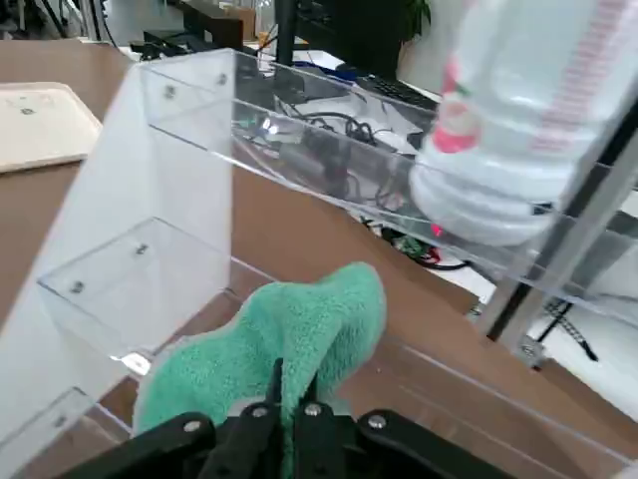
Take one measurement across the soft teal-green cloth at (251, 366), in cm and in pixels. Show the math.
True span ≈ 10.9 cm
Edges: (136, 431), (383, 293)
Apparent span = √((383 - 136)² + (431 - 293)²) = 283 px
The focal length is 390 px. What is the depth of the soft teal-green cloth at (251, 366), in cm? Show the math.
Depth = focal length · true span / apparent span = 390 · 10.9 / 283 = 15.0 cm
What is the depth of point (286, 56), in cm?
86.4
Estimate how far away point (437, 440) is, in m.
0.094
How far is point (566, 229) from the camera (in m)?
0.188
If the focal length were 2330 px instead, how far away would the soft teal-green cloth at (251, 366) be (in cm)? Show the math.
Depth = focal length · true span / apparent span = 2330 · 10.9 / 283 = 89.7 cm
